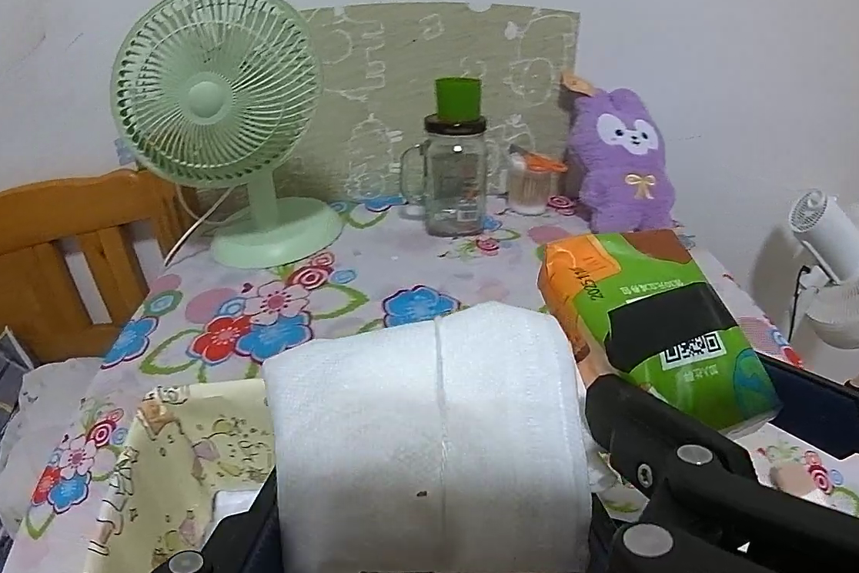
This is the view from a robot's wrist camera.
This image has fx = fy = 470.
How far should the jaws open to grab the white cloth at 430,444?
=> 0.068 meters
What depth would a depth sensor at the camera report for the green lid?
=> 0.465 meters
